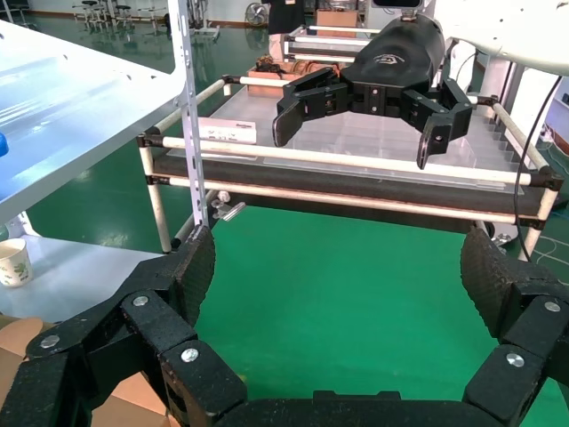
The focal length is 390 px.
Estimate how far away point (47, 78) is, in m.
0.560
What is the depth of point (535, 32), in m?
0.495
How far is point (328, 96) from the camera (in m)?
0.319
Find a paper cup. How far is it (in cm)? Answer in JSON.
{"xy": [5, 258], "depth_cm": 72.1}
